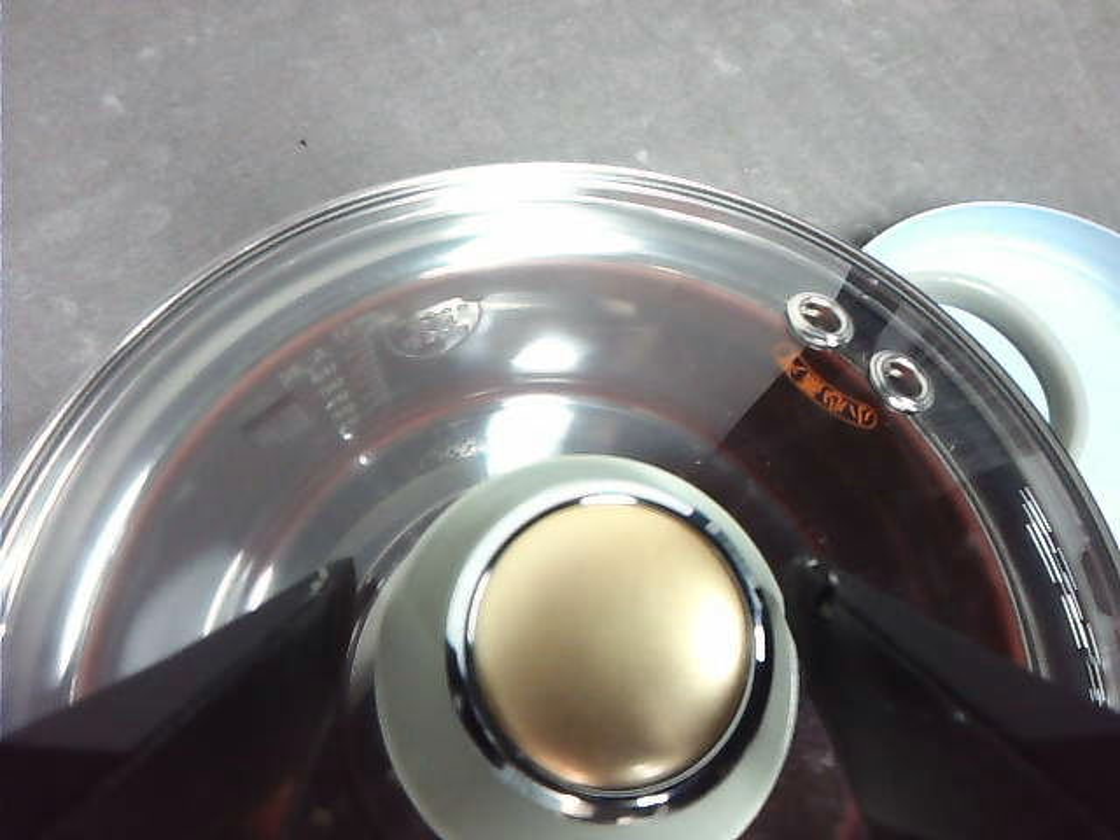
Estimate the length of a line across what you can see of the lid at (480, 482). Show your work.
Real span ≈ 23.3 cm
Endpoints: (11, 482), (1080, 482)
Apparent span = 1080 − 11 = 1069 px
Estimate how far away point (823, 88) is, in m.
0.40
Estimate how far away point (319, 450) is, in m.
0.20
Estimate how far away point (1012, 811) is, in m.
0.08
